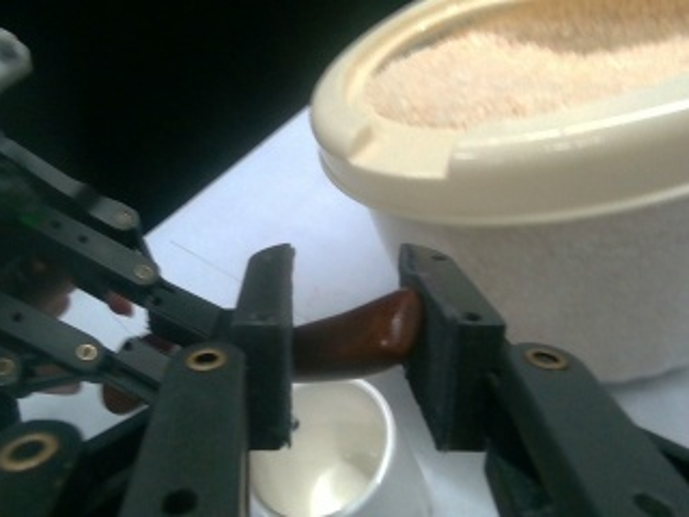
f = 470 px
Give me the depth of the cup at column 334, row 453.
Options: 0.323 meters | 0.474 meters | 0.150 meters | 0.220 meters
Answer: 0.220 meters
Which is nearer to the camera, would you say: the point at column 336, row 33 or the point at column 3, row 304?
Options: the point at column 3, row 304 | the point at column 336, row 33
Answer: the point at column 3, row 304
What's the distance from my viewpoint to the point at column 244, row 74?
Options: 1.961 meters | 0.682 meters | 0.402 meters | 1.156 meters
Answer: 1.156 meters
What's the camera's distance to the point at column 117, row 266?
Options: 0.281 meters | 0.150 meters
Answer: 0.150 meters
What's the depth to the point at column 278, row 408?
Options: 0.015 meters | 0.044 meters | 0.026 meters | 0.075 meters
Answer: 0.075 meters
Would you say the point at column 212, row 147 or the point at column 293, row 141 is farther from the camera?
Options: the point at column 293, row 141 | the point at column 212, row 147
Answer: the point at column 212, row 147
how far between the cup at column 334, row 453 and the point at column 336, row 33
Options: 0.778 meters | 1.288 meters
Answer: 1.288 meters
